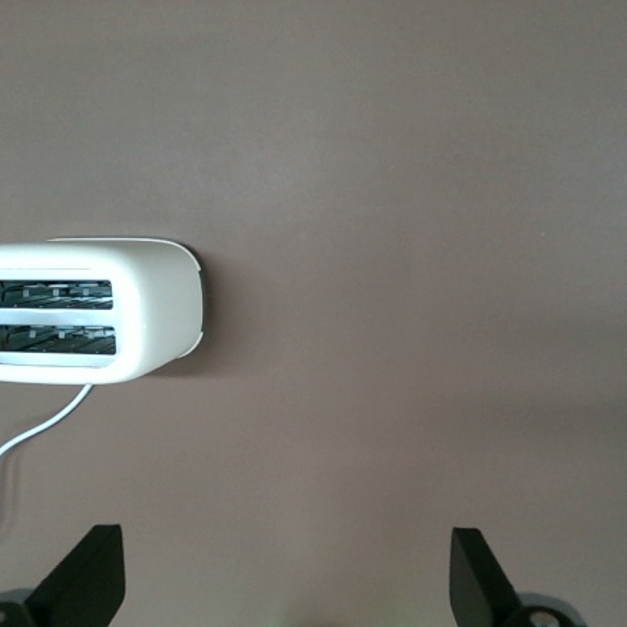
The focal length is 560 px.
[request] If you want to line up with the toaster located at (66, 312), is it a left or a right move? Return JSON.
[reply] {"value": "left"}
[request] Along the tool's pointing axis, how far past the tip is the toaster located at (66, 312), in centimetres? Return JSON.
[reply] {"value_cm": 35.5}
